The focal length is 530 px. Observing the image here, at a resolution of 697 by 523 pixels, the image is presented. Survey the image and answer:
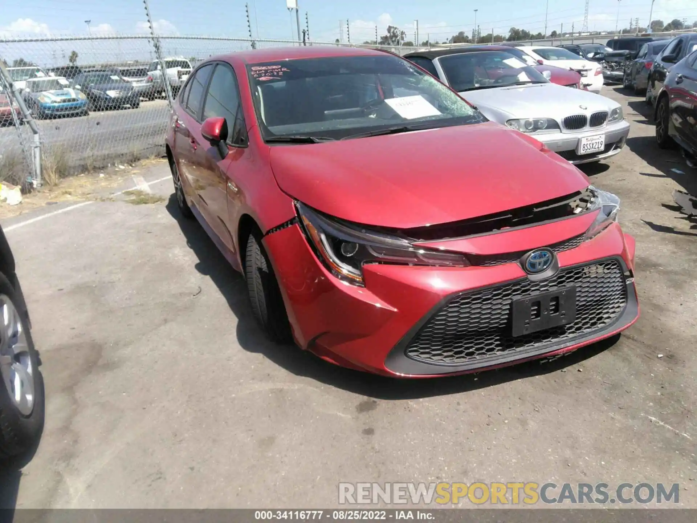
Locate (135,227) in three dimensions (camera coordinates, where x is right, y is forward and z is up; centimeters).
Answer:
(-219, 549, 34)

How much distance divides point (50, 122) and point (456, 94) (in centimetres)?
622

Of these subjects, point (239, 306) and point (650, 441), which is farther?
point (239, 306)

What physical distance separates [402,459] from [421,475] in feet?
0.36

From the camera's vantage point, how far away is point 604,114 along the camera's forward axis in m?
5.94

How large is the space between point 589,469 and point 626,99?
1376 centimetres

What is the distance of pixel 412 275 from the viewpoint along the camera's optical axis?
226cm

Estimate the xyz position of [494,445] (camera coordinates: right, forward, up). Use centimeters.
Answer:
(63, 231, -80)

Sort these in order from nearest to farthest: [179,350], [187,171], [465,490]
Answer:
[465,490] → [179,350] → [187,171]

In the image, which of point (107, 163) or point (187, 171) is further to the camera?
point (107, 163)

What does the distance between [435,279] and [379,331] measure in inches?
13.1

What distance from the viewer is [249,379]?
113 inches

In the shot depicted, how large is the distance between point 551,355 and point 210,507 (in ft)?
5.41

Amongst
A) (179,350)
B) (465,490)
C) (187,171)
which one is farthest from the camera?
(187,171)

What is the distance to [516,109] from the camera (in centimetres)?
590

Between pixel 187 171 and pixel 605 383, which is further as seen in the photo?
pixel 187 171

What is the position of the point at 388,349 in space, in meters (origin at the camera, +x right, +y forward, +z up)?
(0.18, 2.35, -0.39)

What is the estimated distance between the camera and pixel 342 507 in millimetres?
2076

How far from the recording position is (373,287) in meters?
2.29

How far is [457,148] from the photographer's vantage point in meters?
2.90

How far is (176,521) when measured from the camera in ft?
6.69

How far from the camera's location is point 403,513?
2.03m

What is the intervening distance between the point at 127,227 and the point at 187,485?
3899mm
